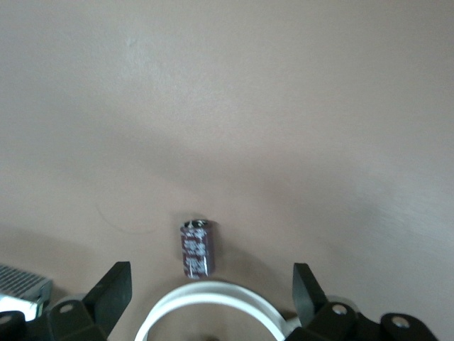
The true width of the capacitor is 29 mm.
A ruler laid along the capacitor would read about 53 mm.
